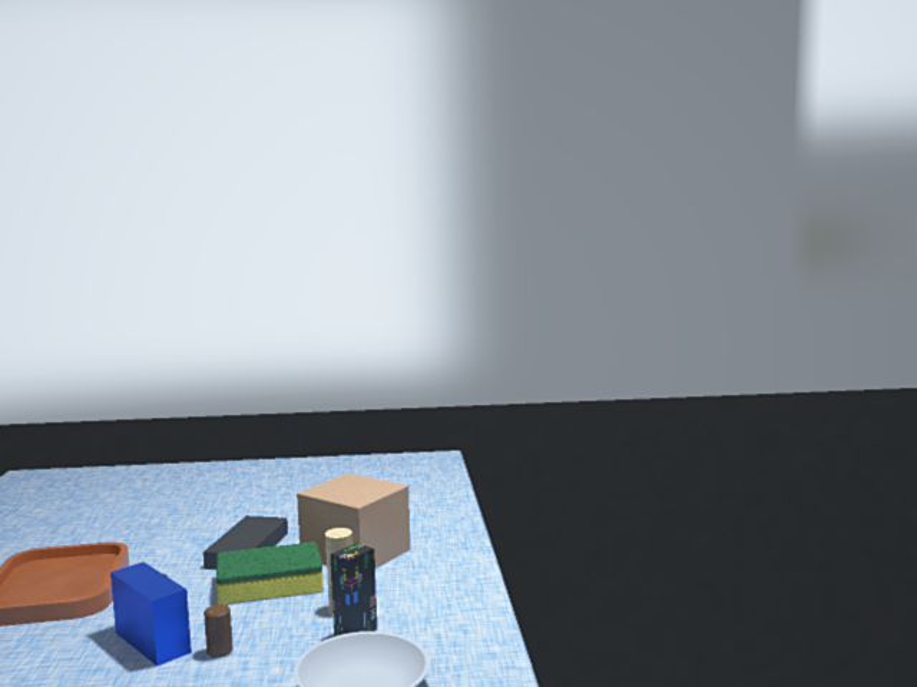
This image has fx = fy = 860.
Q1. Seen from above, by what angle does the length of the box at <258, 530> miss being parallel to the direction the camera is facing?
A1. around 11 degrees

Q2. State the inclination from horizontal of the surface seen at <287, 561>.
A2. around 0 degrees

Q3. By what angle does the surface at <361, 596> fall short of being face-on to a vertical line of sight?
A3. around 90 degrees

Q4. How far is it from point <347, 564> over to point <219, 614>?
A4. around 98 mm

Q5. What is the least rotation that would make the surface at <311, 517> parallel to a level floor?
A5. around 90 degrees

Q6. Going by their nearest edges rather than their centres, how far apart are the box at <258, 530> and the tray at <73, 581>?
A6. around 70 mm

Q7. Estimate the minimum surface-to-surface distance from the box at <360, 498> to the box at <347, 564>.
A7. around 85 mm

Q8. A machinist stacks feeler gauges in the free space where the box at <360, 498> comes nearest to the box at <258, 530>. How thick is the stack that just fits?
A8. around 34 mm

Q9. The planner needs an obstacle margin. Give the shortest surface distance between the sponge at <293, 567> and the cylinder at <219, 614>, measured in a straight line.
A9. around 68 mm

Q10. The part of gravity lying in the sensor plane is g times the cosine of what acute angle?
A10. around 9 degrees

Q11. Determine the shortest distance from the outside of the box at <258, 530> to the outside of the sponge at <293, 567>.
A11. around 5 mm

